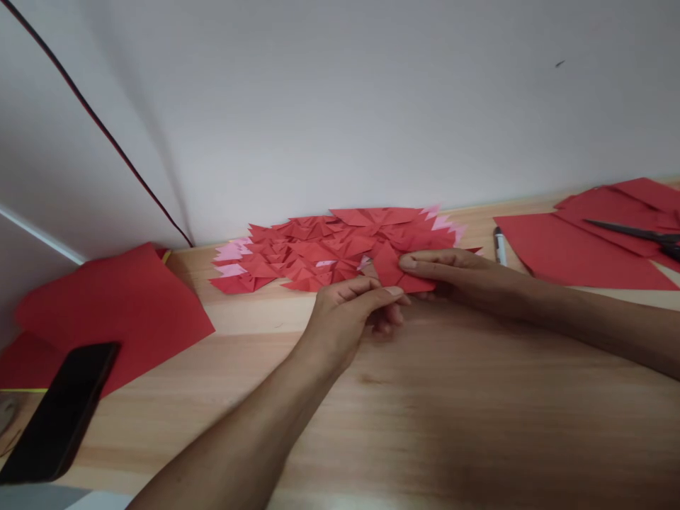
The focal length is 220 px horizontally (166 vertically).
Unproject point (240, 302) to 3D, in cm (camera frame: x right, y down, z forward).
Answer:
(-14.2, 9.1, 30.0)

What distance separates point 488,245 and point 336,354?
0.273m

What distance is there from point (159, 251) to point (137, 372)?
0.910 feet

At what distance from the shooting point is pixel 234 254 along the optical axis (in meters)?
0.357

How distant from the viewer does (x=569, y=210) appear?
36.7cm

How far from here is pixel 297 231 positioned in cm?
34.7

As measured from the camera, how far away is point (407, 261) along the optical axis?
9.46 inches

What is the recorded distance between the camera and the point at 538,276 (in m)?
0.296

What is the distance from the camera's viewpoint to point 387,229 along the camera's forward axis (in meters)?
0.346

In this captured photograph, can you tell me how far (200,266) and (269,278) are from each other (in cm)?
16.2

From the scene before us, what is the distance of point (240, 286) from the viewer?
12.38 inches

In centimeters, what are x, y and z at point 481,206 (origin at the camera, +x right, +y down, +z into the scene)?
(20.4, -9.6, 38.5)

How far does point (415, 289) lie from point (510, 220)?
0.774 feet

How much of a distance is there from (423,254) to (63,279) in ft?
1.954

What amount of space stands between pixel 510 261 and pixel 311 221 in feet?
0.849

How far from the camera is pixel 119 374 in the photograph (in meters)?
0.240

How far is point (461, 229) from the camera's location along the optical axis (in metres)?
0.340

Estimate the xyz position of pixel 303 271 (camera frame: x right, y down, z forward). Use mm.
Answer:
(-54, 32, 319)
